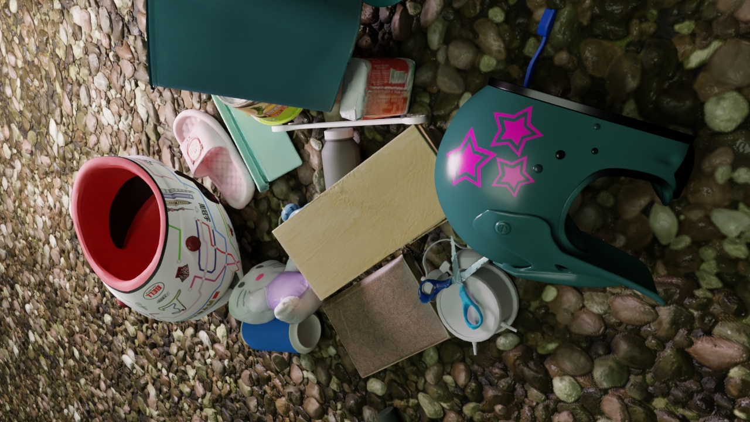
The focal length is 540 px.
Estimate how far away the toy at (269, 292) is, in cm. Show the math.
Endpoints: (228, 302), (322, 302)
Physical size ≈ 15.9 cm
Size in pixels = 322 − 228 = 94 px
Depth = focal length × physical size / size in pixels = 540 × 15.9 / 94 = 91.3 cm
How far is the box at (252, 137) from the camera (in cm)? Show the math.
Endpoints: (214, 95), (263, 192)
Physical size ≈ 18.6 cm
Size in pixels = √((263 − 214)² + (192 − 95)²) = 109 px
Depth = focal length × physical size / size in pixels = 540 × 18.6 / 109 = 92.1 cm
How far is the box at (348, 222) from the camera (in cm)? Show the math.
Endpoints: (285, 251), (439, 136)
Physical size ≈ 26.4 cm
Size in pixels = √((439 − 285)² + (251 − 136)²) = 192 px
Depth = focal length × physical size / size in pixels = 540 × 26.4 / 192 = 74.2 cm
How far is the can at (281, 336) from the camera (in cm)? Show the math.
Endpoints: (242, 338), (321, 329)
Physical size ≈ 14.6 cm
Size in pixels = √((321 − 242)² + (338 − 329)²) = 80 px
Depth = focal length × physical size / size in pixels = 540 × 14.6 / 80 = 98.5 cm
